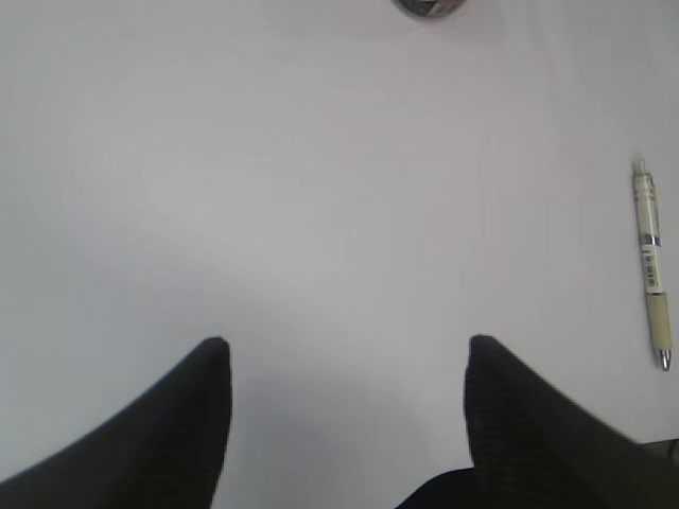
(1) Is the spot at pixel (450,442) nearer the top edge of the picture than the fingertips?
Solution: no
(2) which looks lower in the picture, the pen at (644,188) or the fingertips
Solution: the fingertips
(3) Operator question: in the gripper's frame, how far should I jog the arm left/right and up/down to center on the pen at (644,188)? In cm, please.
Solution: right by 20.2 centimetres / down by 2.4 centimetres
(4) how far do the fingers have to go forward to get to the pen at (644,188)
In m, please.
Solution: around 0.244 metres
